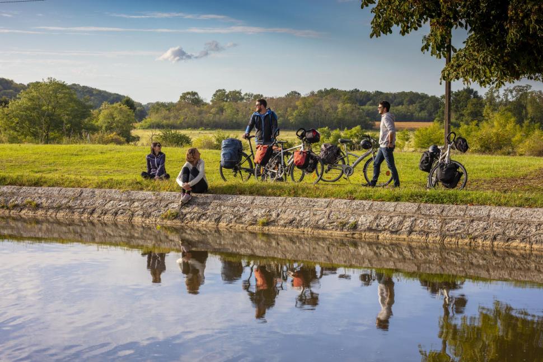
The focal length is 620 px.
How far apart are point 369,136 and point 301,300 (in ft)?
28.5

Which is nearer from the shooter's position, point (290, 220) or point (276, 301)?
point (276, 301)

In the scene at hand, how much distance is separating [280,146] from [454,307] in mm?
8656

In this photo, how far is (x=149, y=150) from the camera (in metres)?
23.8

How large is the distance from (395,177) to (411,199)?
1835 millimetres

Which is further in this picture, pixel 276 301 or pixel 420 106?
pixel 420 106

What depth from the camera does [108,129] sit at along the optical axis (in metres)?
68.1

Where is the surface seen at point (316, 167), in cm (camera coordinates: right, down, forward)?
(100, -30, 1402)

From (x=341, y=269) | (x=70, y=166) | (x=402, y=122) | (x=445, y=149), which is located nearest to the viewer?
(x=341, y=269)

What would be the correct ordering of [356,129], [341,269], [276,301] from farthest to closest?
[356,129]
[341,269]
[276,301]

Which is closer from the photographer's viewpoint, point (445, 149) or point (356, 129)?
point (445, 149)

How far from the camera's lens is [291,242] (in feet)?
33.4

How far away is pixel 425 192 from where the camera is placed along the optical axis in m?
11.4

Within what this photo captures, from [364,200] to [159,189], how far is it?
4455mm

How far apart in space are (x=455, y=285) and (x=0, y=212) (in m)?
10.6

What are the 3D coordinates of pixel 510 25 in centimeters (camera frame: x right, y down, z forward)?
(489, -319, 1278)

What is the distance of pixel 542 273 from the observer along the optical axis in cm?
789

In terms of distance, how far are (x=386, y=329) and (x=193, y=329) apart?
66.1 inches

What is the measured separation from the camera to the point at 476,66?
1435 centimetres

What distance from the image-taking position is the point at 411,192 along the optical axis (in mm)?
11461

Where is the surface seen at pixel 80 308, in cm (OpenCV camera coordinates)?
(-187, 125, 609)

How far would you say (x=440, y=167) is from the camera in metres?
12.8

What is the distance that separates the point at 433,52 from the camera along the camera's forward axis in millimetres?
14547
